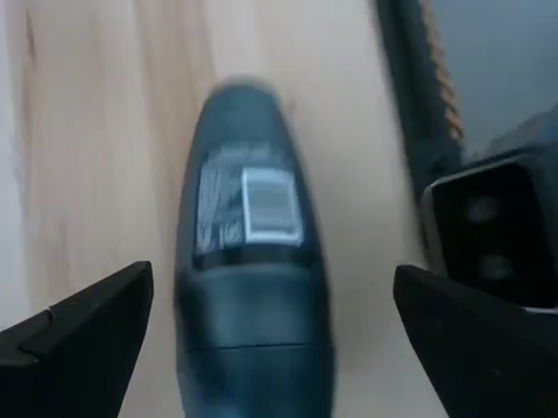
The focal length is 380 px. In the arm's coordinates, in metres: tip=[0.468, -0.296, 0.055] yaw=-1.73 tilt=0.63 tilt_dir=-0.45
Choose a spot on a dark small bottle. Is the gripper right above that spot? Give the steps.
Dark small bottle: at (249, 243)
Spot straight below the gripper: (275, 279)
Error right in the picture ≈ -0.014 m
Error up in the picture ≈ 0.006 m
Picture right, in the arm's axes = (cos(yaw), sin(yaw)) = (cos(-1.73), sin(-1.73)) = (-0.159, -0.987)
Picture up, in the arm's axes = (-sin(yaw), cos(yaw)) = (0.987, -0.159)
Move = error right × picture right + error up × picture up = -0.014 × (-0.159, -0.987) + 0.006 × (0.987, -0.159) = (0.008, 0.013) m
Target = tip + move = (0.468, -0.296) + (0.008, 0.013) = (0.476, -0.283) m
Length of the move = √(0.008² + 0.013²) = 0.015 m
Lined up (within 0.02 m)? 0.015 < 0.02, so yes
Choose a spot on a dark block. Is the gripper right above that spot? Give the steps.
Dark block: at (506, 233)
Spot straight below the gripper: (275, 279)
Error right in the picture ≈ 0.066 m
Error up in the picture ≈ 0.013 m
Picture right, in the arm's axes = (cos(yaw), sin(yaw)) = (cos(-1.73), sin(-1.73)) = (-0.159, -0.987)
Picture up, in the arm's axes = (-sin(yaw), cos(yaw)) = (0.987, -0.159)
Move = error right × picture right + error up × picture up = 0.066 × (-0.159, -0.987) + 0.013 × (0.987, -0.159) = (0.002, -0.067) m
Target = tip + move = (0.468, -0.296) + (0.002, -0.067) = (0.470, -0.363) m
Length of the move = √(0.002² + (-0.067)²) = 0.067 m
Lined up (within 0.02 m)? 0.067 ≥ 0.02, so no
